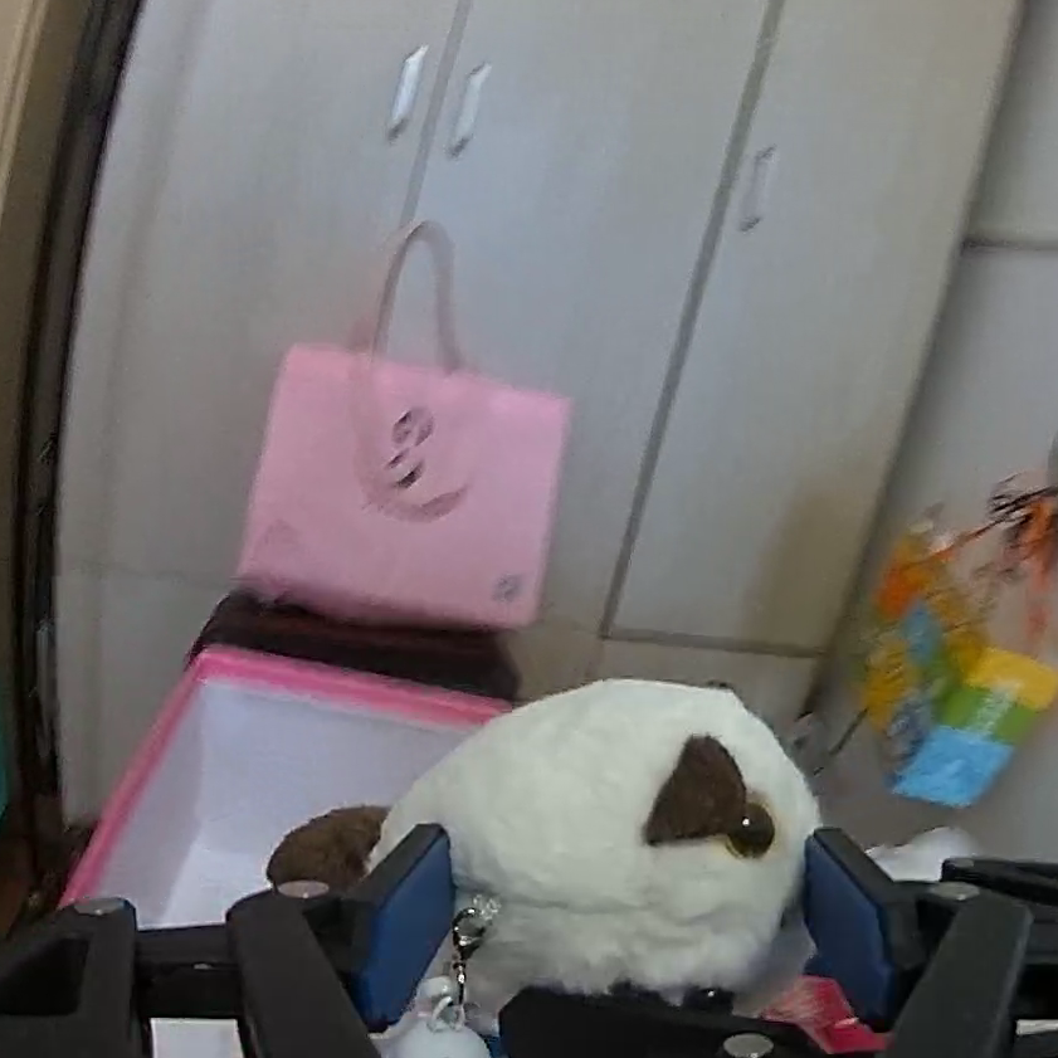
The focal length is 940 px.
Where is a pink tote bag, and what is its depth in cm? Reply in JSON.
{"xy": [406, 490], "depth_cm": 96.3}
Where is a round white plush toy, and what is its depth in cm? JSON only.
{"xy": [637, 825], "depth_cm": 14.0}
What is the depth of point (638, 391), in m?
1.12
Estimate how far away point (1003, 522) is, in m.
0.98
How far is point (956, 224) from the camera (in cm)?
114.3
